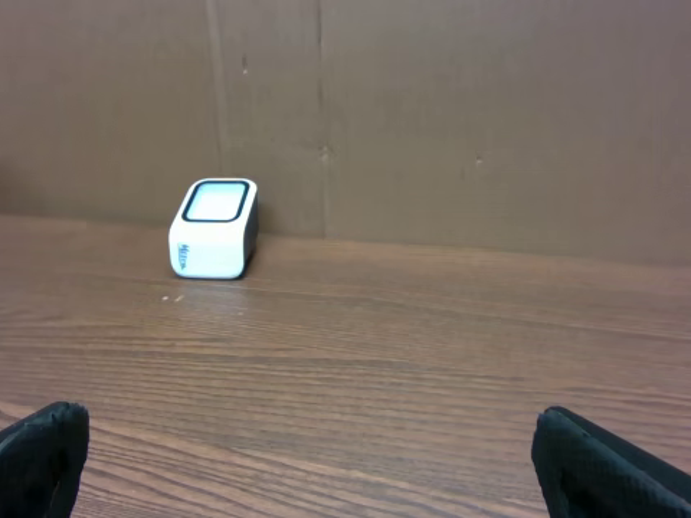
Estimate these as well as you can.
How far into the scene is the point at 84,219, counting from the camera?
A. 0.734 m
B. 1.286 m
A
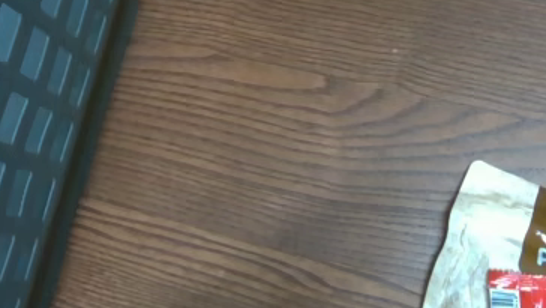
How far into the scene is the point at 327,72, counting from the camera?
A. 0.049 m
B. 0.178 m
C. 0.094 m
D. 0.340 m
D
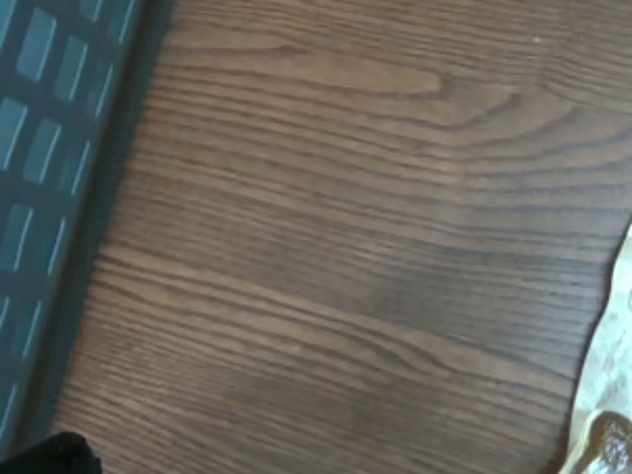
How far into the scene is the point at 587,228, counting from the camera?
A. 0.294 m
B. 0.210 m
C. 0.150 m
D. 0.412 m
A
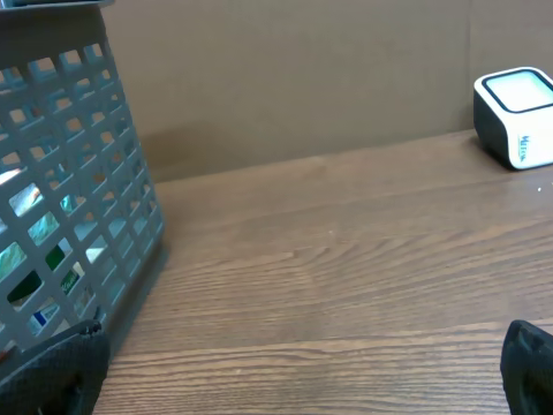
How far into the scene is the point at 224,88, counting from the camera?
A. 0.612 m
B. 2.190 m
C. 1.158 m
A
